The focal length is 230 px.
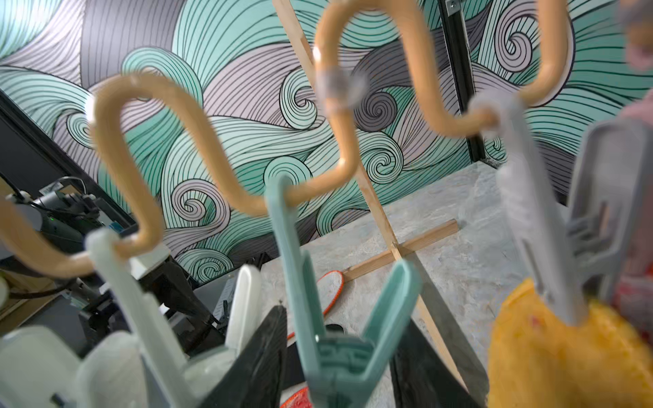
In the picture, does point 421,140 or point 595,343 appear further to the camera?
point 421,140

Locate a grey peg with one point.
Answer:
[551, 247]

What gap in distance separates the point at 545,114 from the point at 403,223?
336 mm

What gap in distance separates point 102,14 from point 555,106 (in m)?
0.952

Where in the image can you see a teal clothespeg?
(335, 353)

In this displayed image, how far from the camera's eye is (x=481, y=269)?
39.3cm

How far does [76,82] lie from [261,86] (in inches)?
18.19

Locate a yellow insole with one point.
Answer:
(558, 357)

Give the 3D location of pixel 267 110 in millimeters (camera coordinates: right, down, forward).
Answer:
(-172, -228, 613)

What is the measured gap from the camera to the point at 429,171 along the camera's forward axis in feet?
2.295

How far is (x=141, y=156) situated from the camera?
2.142ft

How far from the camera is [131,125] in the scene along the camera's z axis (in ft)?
2.031

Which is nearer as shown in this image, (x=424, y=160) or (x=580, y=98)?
(x=580, y=98)

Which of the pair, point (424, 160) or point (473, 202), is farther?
point (424, 160)

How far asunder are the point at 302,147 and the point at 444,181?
0.407 metres

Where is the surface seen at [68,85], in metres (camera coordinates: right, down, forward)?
(-0.664, -0.272, 0.576)

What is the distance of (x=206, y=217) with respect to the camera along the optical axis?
0.741 metres

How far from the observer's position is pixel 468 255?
42.8 cm

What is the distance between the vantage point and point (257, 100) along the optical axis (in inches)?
23.69

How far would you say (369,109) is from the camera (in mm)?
622
